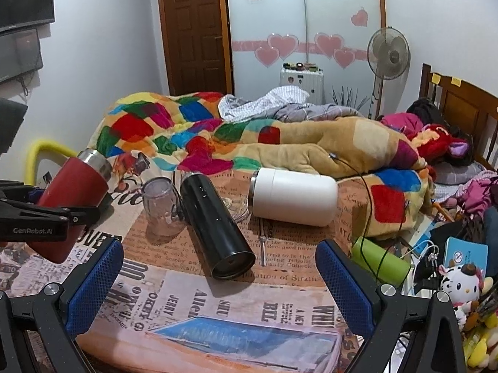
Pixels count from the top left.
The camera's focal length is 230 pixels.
Prompt: hey, quick one: if someone slid the red cup at (76, 191) over to the white cup at (293, 197), would it be getting closer to the camera or farther from it?
a: farther b: closer
Response: a: farther

Prompt: Which is it in the photo: is the green bottle at (378, 262) to the left or to the right of the black cup at (215, 225)?
a: left b: right
Response: b: right

Prompt: the move from the green bottle at (378, 262) to the red cup at (76, 191) in camera left/right, up/down, forward/back?
a: right: 50 centimetres, up: 18 centimetres and back: 20 centimetres b: left: 50 centimetres, down: 18 centimetres and back: 20 centimetres c: left: 50 centimetres, up: 18 centimetres and back: 20 centimetres d: right: 50 centimetres, down: 18 centimetres and back: 20 centimetres
Response: c: left: 50 centimetres, up: 18 centimetres and back: 20 centimetres

Prompt: Which direction, right or left, gets the white cup at (293, 197) over to the black cup at (215, 225)?
a: right b: left
Response: b: left

